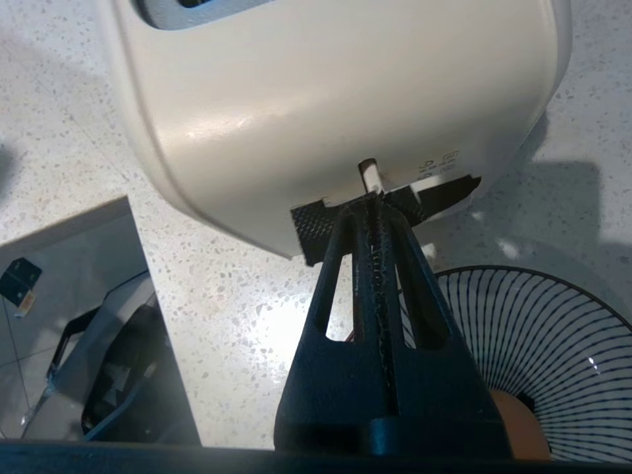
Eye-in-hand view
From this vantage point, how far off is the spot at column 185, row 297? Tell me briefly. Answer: Looks like 282 millimetres.
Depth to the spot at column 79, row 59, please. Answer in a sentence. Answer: That's 305 millimetres.
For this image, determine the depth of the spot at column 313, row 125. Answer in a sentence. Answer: It's 109 millimetres away.
